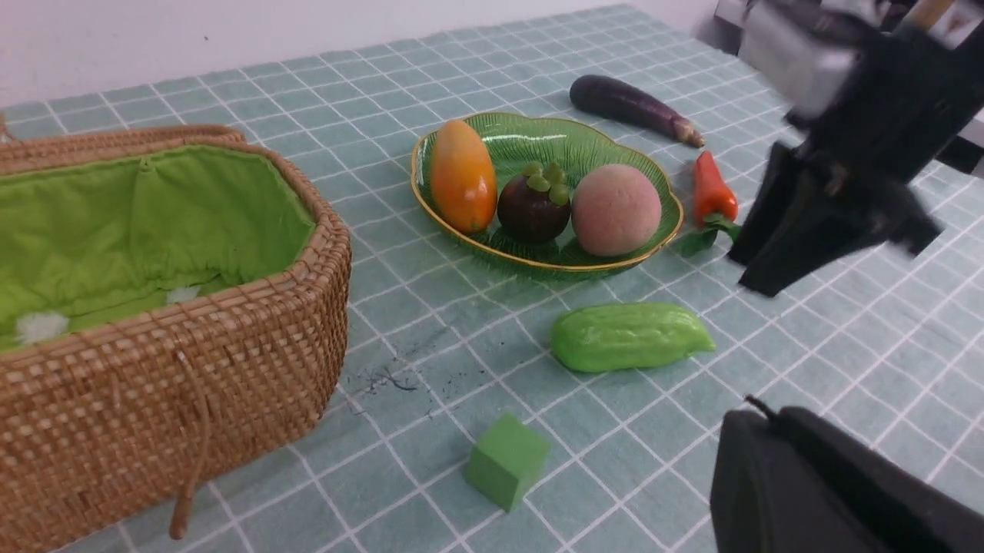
Operator: The green plate seen at x=544, y=139 is fixed in place; which horizontal direction should the carrot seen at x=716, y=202 be shifted to reach it?
Robot: Left.
Operator: Where the carrot is the reference, is the green cube seen at x=510, y=452 right or left of it in the photo?
Robot: Left.
Operator: To be placed on the bitter gourd, does the carrot have to go down or up in the frame?
Robot: Down.
Operator: In screen terms, is the carrot up or down from the green cube seen at x=510, y=452?
Robot: Up.
Operator: To get to the eggplant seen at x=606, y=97, which way along the depth axis does the bitter gourd move, closer to the camera or farther from it?
Robot: Farther.
